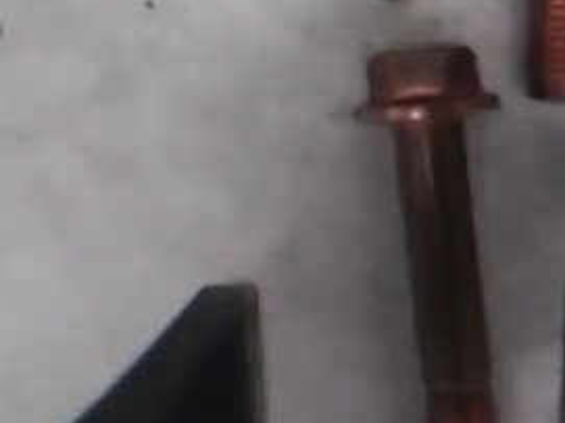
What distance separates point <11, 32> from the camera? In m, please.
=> 0.14 m
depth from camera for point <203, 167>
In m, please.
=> 0.15 m
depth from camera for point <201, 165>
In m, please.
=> 0.15 m
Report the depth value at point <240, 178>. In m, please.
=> 0.15 m
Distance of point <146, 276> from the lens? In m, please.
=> 0.15 m
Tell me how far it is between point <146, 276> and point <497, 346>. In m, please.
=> 0.05 m
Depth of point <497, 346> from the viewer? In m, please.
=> 0.15 m
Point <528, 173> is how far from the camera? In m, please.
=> 0.15 m
